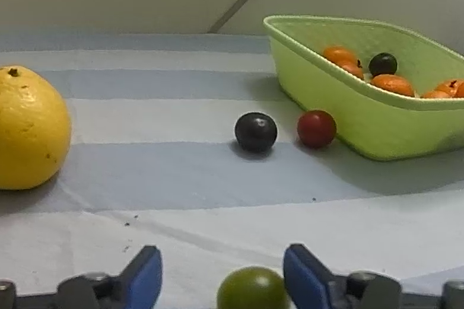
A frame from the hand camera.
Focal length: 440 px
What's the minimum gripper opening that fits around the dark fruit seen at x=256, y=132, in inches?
1.1 inches or so.
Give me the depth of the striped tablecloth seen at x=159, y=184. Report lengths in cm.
About 23.9 centimeters from the camera.
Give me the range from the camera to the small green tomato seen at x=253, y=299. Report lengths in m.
Somewhere near 0.156 meters.
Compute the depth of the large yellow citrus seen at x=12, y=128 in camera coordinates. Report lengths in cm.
Its depth is about 19.0 centimeters.
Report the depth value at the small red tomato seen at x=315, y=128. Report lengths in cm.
About 28.5 centimeters.
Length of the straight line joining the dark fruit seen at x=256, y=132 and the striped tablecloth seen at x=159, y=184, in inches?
Roughly 2.8 inches.
